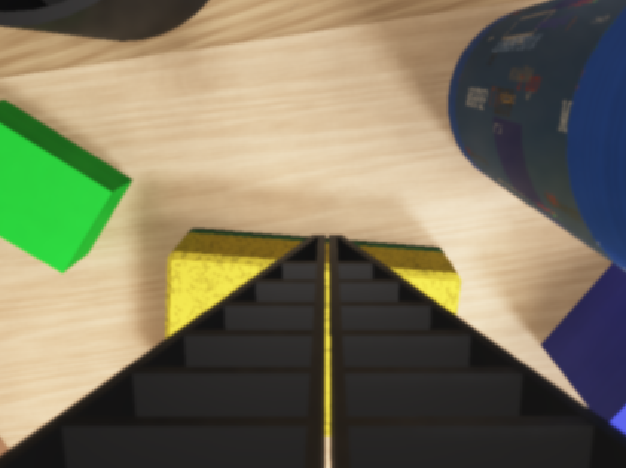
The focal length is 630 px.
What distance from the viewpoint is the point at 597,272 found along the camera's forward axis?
0.759 feet

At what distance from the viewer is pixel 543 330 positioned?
0.238 meters

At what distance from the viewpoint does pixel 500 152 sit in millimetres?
156

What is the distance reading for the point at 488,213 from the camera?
0.227 m

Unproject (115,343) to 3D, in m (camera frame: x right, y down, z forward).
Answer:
(-0.074, 0.041, 0.242)

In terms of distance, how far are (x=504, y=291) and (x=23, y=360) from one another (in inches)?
7.20

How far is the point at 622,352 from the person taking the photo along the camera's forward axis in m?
0.197

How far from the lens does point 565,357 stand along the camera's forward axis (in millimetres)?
221

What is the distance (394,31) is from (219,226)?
3.61 inches

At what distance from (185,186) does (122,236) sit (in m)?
0.030

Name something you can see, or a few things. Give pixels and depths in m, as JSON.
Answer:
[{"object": "block", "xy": [27, 183], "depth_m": 0.203}]

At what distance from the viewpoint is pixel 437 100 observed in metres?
0.217

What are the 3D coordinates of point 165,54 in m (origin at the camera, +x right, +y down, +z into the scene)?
(-0.050, -0.061, 0.215)

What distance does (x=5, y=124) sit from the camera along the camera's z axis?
200 millimetres
